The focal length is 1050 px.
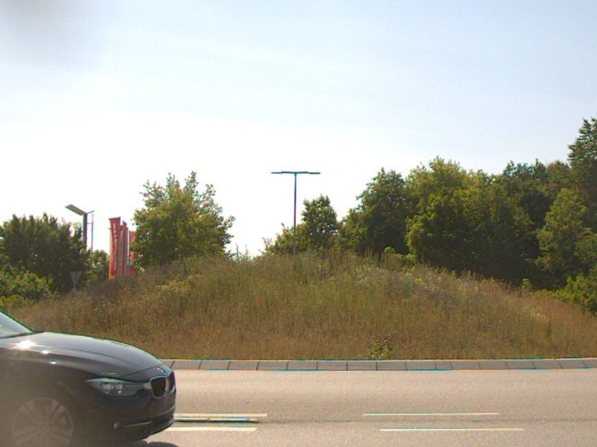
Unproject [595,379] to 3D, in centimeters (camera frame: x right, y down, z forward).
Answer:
(461, 232, 1588)

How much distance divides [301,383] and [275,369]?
8.41 feet

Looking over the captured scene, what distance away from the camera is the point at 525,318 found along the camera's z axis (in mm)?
24727

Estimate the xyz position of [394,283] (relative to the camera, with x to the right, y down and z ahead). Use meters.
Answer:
(2.50, 1.50, 27.25)

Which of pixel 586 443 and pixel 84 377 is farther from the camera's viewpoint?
pixel 586 443

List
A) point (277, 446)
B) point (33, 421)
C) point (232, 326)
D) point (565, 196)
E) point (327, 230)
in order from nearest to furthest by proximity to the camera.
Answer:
point (33, 421) < point (277, 446) < point (232, 326) < point (565, 196) < point (327, 230)

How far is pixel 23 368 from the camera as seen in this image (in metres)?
8.56

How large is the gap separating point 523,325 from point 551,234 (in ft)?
139

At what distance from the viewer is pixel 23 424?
27.8 ft

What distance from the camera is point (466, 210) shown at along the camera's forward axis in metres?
70.5

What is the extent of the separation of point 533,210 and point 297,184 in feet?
77.1

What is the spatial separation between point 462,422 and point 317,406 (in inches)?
85.7

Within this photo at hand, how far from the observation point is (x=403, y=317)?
81.0 ft

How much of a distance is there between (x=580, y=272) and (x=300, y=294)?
4101 cm

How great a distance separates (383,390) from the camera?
14526mm

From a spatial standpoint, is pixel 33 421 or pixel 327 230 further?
pixel 327 230

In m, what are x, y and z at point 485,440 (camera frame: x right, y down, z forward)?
(1.76, 1.96, 9.74)

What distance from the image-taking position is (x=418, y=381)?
15689mm

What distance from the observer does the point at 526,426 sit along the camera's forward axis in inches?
420

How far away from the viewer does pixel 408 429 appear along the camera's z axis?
10457 mm

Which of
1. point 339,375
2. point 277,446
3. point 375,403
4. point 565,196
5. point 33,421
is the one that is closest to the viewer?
point 33,421

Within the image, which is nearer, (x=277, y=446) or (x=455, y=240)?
(x=277, y=446)

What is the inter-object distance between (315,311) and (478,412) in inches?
534
